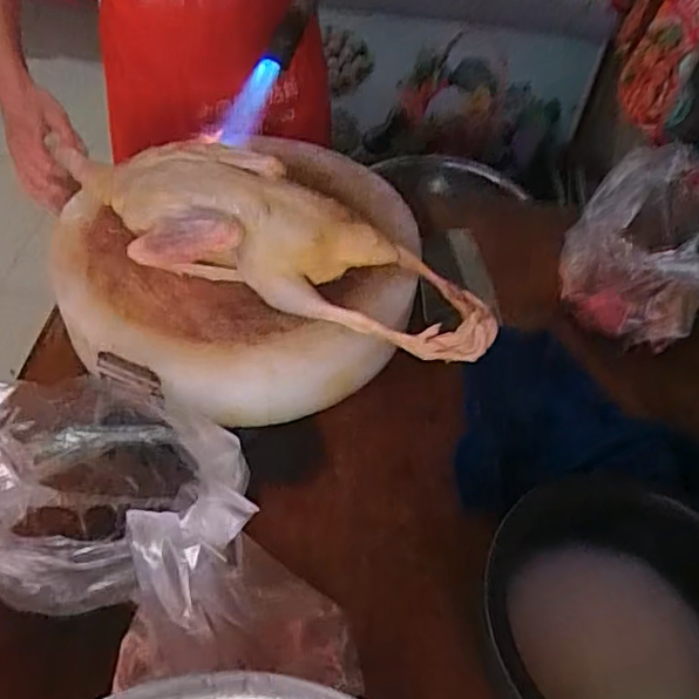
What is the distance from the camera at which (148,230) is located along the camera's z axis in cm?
68.5

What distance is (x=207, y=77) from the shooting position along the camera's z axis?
1082 millimetres

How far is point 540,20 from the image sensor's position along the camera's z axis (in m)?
1.354

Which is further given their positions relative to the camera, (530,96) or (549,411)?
(530,96)

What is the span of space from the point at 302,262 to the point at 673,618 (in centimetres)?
46.2

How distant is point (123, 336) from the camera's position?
0.668m

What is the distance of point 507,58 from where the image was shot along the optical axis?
1.391 m

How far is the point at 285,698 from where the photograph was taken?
0.410m

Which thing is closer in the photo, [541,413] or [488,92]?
[541,413]

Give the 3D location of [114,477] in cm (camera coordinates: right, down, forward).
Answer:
(-23.1, 12.6, 65.2)

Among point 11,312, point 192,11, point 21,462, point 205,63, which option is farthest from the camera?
point 11,312

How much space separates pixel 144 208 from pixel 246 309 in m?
0.152

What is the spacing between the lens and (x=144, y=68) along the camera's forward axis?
113.3 cm

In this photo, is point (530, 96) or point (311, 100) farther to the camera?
point (530, 96)

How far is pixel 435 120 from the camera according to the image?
1.521m

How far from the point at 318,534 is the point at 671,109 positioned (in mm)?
791

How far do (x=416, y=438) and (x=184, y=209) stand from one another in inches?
13.32

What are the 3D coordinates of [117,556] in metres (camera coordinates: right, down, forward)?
(-0.171, 0.153, 0.490)

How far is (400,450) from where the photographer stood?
0.693m

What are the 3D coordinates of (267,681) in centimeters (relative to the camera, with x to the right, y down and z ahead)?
(-5.0, 20.5, 40.8)

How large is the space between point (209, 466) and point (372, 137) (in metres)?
1.209

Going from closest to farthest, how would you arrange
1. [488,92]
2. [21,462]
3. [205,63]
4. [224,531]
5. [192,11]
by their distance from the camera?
[224,531] < [21,462] < [192,11] < [205,63] < [488,92]

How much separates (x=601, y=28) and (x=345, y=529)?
1.191 metres
